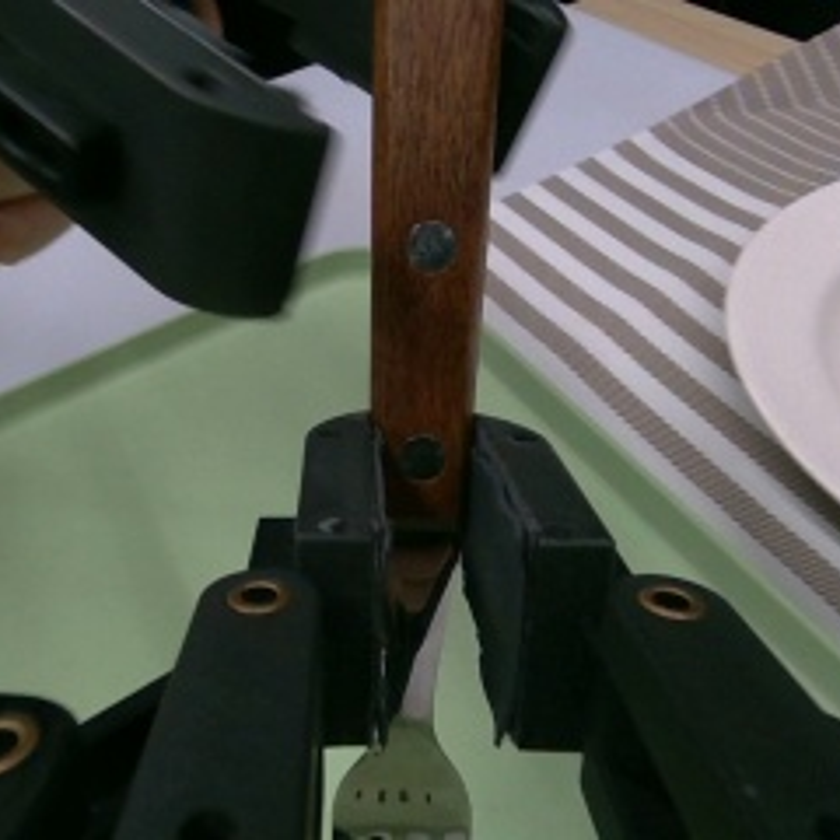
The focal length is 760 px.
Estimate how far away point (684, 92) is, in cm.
41.2
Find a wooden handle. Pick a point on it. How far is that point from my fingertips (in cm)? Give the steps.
Where the fingertips would meet: pixel (405, 464), depth ≈ 11.2 cm
Wooden handle: pixel (435, 47), depth ≈ 7.4 cm
Ahead = object depth - fingertip depth = 7.4 - 11.2 = -3.8 cm
Right of the fingertips ≈ 0.0 cm
Down from the fingertips ≈ -4.3 cm
Straight-line distance = √(ahead² + right² + down²) = √((-3.8)² + 0.0² + (-4.3)²) = 5.7 cm
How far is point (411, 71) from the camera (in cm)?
7.3
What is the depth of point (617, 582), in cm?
7.0
